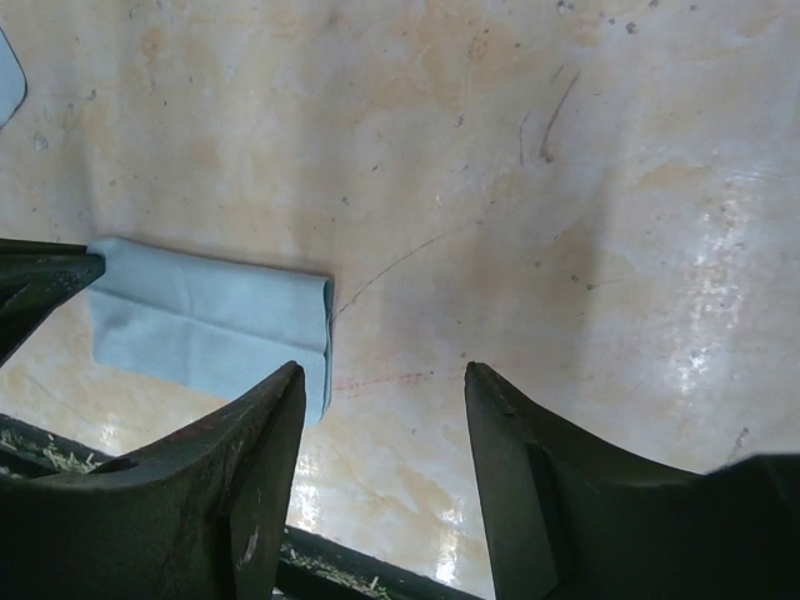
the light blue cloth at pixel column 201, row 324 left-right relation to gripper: left
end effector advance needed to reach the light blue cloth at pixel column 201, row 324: 0.055 meters
